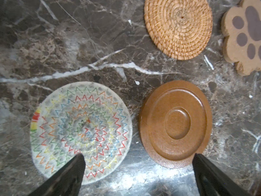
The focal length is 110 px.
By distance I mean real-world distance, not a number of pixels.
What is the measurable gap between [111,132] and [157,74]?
0.299 feet

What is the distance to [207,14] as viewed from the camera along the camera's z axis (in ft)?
0.503

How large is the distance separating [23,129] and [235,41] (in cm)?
30.4

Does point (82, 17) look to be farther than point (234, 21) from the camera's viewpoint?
No

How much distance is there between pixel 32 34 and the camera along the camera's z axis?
0.407 ft

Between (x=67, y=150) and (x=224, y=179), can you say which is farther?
(x=67, y=150)

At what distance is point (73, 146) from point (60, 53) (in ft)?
0.317

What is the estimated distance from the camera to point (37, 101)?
0.412ft

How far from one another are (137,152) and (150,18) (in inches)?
6.43

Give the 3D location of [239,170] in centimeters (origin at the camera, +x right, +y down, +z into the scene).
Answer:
(18.7, 11.6, 17.2)

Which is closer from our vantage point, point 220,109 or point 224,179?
point 224,179

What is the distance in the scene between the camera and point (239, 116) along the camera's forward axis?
0.171 m

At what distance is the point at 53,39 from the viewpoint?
0.127 meters

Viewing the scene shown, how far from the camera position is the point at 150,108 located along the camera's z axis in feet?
0.440

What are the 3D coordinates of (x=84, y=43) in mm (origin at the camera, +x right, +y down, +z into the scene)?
(-53, -59, 132)

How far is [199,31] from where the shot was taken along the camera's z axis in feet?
0.495

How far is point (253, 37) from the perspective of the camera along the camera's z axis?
0.548 ft
